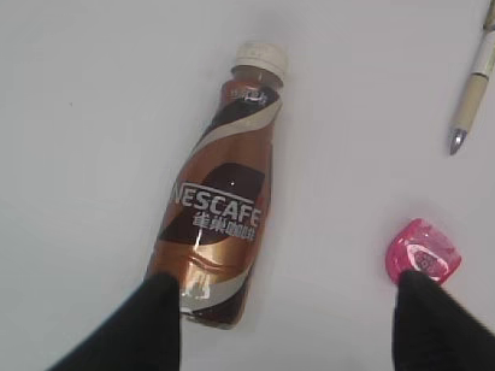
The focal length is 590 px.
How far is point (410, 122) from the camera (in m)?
0.38
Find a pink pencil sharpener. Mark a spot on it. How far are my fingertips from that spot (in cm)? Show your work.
Where the fingertips would meet: at (286, 314), depth ~ 12.0 cm
Pink pencil sharpener: at (425, 254), depth ~ 34.7 cm
Ahead = object depth - fingertip depth = 34.7 - 12.0 = 22.7 cm
Right of the fingertips ~ 8.6 cm
Down from the fingertips ~ 2.4 cm
Total distance = sqrt(ahead**2 + right**2 + down**2) = sqrt(22.7**2 + 8.6**2 + 2.4**2) = 24.4 cm
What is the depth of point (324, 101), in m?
0.38
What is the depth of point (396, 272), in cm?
34.7
